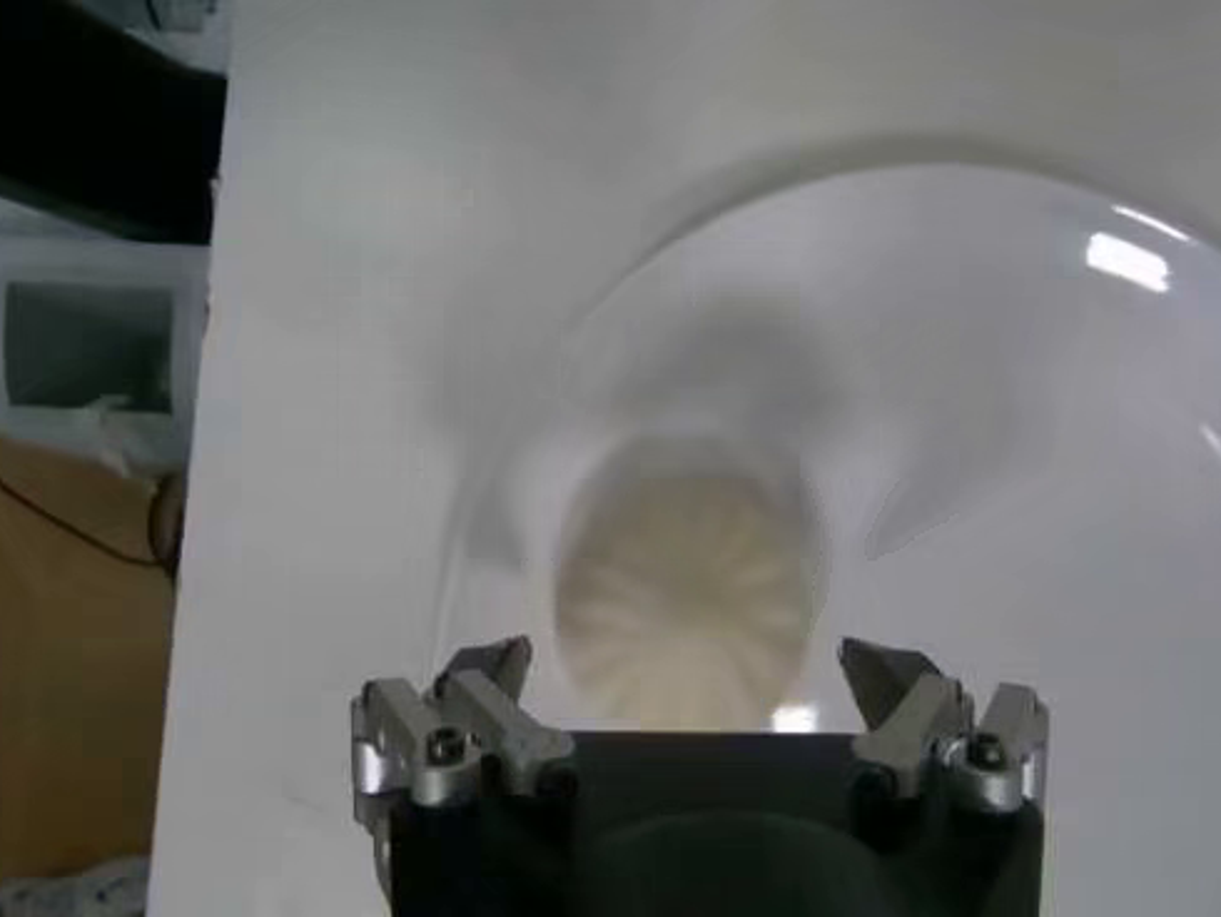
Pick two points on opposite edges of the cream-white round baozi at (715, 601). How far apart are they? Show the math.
Physical size ≈ 8.5 cm
Opposite edges: (556, 601), (813, 601)
Size in pixels = 813 - 556 = 257 px
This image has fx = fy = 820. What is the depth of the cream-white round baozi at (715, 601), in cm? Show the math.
Distance = focal length · physical size / size in pixels = 820 · 8.5 / 257 = 27.1 cm
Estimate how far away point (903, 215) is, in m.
0.27
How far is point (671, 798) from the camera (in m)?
0.14
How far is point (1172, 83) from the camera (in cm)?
28.4
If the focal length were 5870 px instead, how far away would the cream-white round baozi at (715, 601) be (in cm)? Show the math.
Distance = focal length · physical size / size in pixels = 5870 · 8.5 / 257 = 194.1 cm
